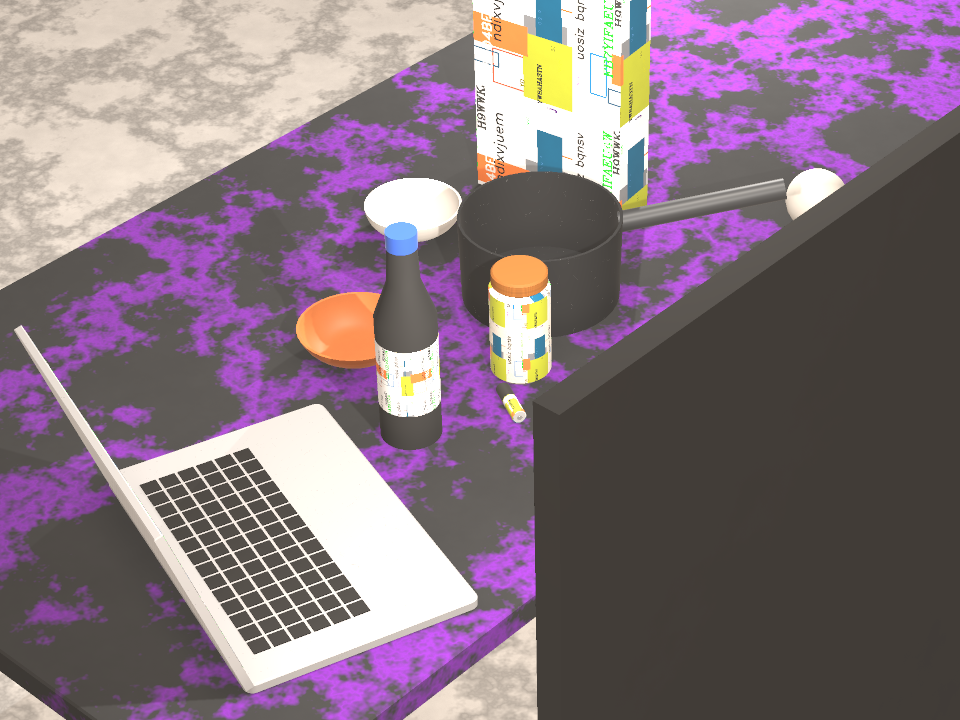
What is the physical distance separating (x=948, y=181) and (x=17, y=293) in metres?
1.22

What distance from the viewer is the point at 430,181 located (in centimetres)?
260.1

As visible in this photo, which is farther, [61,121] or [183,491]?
[61,121]

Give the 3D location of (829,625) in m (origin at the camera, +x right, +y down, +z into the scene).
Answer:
(0.254, 0.193, 1.726)

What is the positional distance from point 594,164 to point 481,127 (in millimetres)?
148

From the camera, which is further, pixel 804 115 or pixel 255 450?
pixel 804 115

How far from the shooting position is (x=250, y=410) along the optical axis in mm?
2328

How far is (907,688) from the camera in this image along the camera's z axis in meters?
1.89

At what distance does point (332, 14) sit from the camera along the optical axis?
445.9 cm

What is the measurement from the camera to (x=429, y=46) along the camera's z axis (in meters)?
4.35

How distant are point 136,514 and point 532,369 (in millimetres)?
562

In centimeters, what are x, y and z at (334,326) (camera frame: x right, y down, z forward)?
(-14.9, -3.4, 242.5)

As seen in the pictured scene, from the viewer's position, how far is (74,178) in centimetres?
401.2

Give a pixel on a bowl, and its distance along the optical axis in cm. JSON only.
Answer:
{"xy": [340, 330], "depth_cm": 242.4}

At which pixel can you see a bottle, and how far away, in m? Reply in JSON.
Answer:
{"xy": [407, 348], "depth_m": 2.200}

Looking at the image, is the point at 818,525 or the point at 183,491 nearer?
the point at 818,525

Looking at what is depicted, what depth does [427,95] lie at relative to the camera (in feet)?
9.23

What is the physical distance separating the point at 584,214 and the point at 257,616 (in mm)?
649

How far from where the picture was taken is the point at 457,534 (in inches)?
85.43
